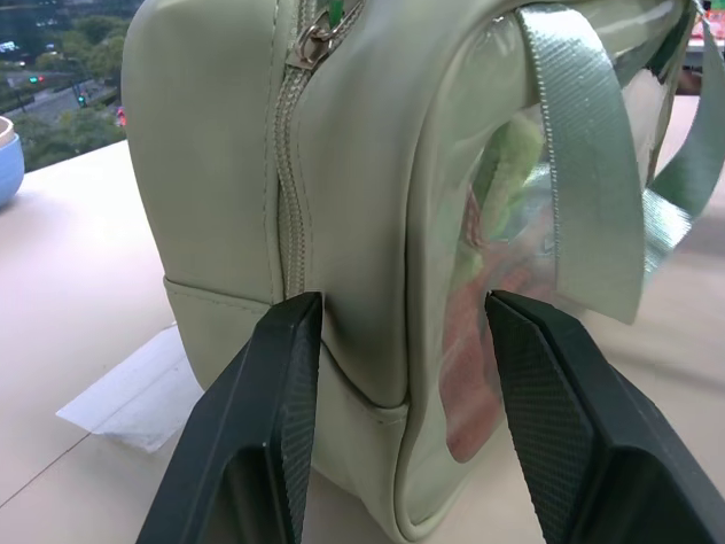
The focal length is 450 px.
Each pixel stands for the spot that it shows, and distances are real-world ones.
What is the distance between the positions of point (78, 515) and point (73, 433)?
43mm

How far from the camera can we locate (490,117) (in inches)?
3.62

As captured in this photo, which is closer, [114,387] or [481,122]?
[481,122]

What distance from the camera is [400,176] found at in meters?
0.080

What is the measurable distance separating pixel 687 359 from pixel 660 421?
15.9 cm

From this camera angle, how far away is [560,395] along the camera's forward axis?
6.6 cm

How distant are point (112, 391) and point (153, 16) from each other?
17.1 centimetres

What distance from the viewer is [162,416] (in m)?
0.194

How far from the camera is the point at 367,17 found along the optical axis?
8.4 cm

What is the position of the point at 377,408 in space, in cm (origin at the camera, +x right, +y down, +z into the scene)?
(0.4, 3.2, 10.4)

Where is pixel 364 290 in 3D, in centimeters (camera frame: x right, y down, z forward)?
(0.0, 0.4, 9.2)

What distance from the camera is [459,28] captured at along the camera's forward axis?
0.076 m

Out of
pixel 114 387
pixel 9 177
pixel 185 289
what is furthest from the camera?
pixel 9 177

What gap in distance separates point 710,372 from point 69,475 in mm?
260

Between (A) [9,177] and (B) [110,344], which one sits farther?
(A) [9,177]

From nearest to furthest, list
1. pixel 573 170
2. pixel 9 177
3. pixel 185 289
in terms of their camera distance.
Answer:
pixel 573 170
pixel 185 289
pixel 9 177

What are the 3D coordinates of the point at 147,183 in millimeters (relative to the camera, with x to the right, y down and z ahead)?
(-60, -25, 125)

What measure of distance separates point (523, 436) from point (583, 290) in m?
0.048

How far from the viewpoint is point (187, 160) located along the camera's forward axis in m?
0.115

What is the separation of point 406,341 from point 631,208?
6.1 cm

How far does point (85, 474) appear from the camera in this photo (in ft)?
0.567

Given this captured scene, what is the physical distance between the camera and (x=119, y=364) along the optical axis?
22.5 centimetres

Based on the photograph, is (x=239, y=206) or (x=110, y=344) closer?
(x=239, y=206)
